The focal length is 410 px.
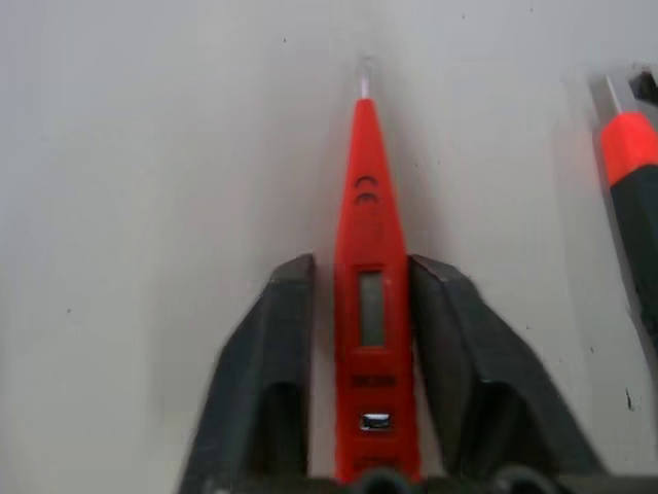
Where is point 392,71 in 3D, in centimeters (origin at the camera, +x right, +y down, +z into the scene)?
(1.8, -5.0, 11.4)

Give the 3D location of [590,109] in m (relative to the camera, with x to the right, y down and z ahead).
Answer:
(0.074, -0.039, 0.112)

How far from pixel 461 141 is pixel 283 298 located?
0.066 meters

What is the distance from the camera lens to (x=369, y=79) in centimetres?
11.4

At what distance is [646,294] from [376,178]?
0.068 meters

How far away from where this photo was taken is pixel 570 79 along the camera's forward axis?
114mm

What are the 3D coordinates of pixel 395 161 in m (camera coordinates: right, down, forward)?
(0.018, -0.023, 0.106)

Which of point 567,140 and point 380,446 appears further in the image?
point 567,140

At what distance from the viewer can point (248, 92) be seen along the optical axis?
0.115 metres

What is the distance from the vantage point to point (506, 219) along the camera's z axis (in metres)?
0.104

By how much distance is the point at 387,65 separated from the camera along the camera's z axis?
0.115m

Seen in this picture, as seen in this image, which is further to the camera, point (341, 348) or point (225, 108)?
point (225, 108)

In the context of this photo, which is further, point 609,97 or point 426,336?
point 609,97

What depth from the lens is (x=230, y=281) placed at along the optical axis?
0.338 ft

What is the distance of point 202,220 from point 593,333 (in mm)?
102

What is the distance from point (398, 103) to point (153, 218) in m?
0.074

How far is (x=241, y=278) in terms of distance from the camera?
103 mm

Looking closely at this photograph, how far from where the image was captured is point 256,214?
0.106m

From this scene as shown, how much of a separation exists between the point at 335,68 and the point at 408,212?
4.8 cm

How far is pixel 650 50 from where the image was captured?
11.1cm

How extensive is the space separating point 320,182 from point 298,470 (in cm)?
6.6
